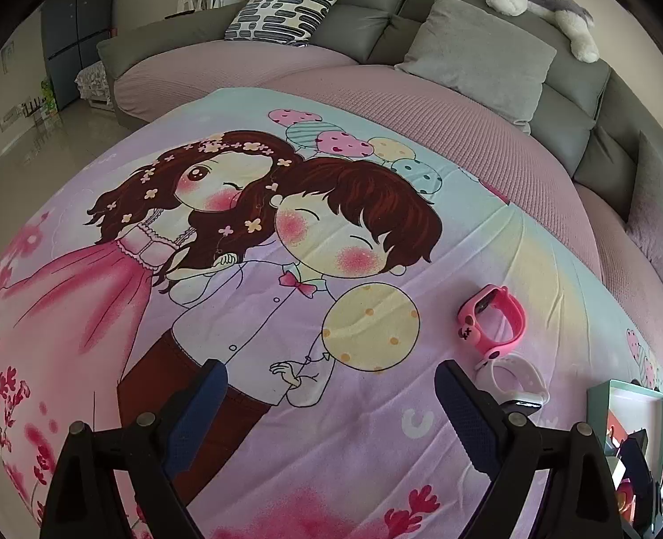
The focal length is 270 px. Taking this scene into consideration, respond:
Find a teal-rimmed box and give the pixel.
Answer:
(622, 408)

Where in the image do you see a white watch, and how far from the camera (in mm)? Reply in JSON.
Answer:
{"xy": [514, 382], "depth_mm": 162}

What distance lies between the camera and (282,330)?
0.163 meters

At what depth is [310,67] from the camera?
21.90 inches

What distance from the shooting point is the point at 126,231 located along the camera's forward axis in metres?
0.180

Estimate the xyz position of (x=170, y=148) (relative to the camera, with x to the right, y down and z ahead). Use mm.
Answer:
(-173, -134, 237)

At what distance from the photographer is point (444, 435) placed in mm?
137

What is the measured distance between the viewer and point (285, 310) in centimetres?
17.0

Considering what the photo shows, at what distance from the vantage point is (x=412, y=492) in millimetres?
114

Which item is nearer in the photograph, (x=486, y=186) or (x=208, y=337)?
(x=208, y=337)

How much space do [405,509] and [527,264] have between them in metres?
0.247

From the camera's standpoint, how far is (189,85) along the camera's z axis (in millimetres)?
495

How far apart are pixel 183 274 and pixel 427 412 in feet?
0.609

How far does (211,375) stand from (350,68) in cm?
69.6

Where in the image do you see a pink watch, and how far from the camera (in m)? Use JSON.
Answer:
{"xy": [495, 315], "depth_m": 0.189}

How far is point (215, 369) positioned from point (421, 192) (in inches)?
9.41

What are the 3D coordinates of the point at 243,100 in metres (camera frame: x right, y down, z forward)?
(-0.125, -0.246, 0.325)

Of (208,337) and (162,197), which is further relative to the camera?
(162,197)

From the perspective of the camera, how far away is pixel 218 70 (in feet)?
1.601

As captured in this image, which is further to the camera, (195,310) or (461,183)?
(461,183)
